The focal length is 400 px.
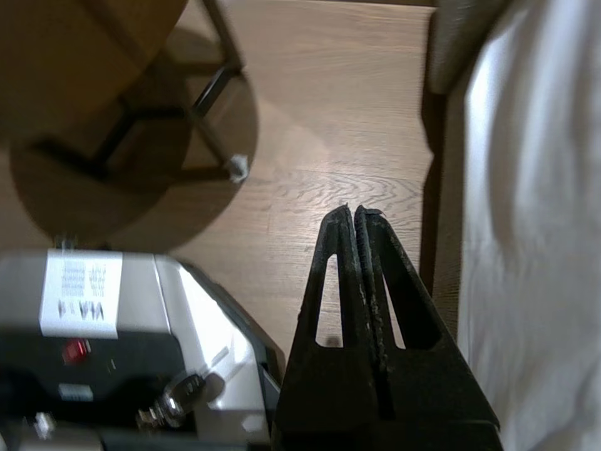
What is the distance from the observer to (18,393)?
1.748ft

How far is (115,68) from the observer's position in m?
0.343

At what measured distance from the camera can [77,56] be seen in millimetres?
313

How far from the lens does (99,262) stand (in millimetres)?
562

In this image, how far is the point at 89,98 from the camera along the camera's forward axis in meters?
0.350

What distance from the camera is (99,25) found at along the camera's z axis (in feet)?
0.997

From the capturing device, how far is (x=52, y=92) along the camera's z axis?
32.8cm

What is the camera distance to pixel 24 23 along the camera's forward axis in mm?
272
